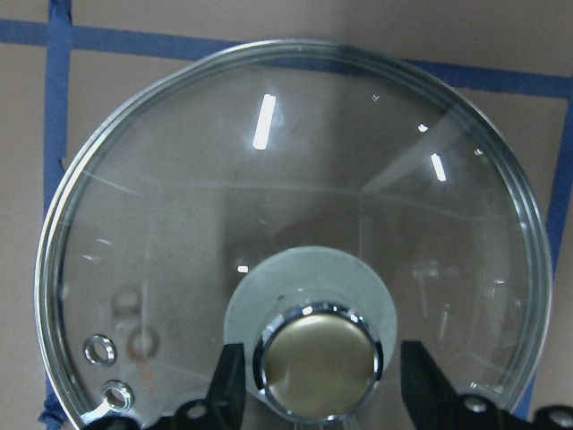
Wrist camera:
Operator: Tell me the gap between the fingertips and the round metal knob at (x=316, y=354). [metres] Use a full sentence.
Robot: The gap from the gripper tips to the round metal knob at (x=316, y=354) is around 0.021 m.
